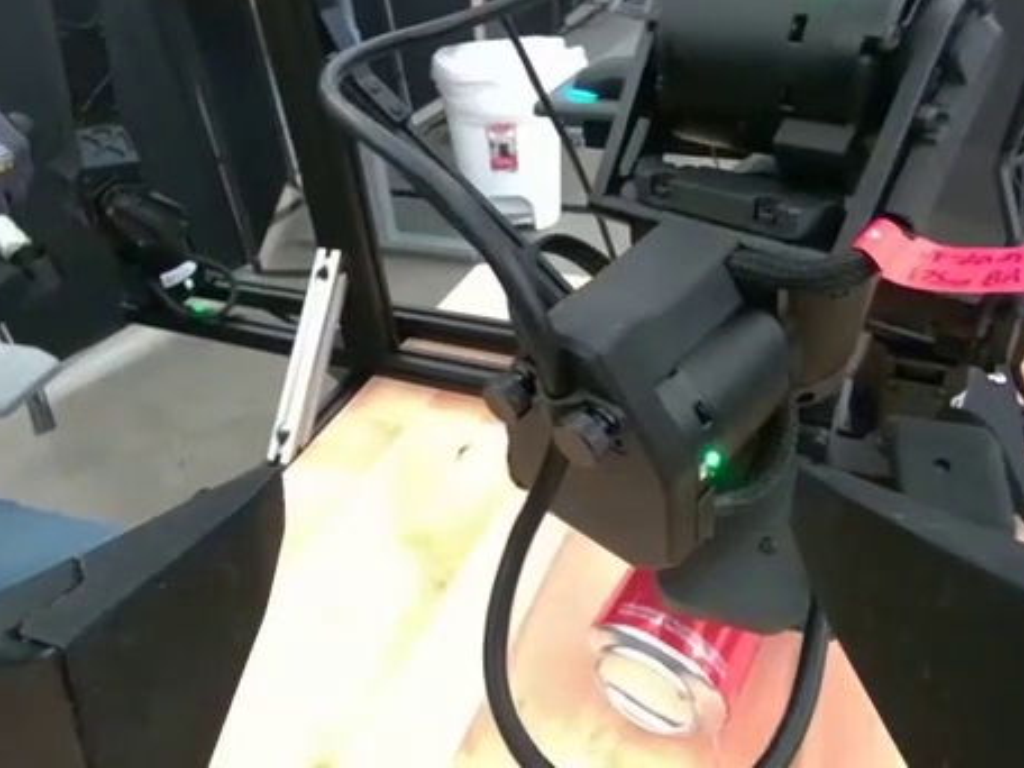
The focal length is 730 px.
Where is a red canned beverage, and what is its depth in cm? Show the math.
Location: (670, 656)
Edge pixels: (595, 620), (735, 701)
Span in the image = √((735 − 595)² + (701 − 620)²) = 162 px
True span ≈ 6.1 cm
Distance from the camera = focal length × true span ÷ span in the image = 730 × 6.1 ÷ 162 = 27.5 cm
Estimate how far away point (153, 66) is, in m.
2.121
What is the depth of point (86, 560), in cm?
7.3
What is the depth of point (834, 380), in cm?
21.8
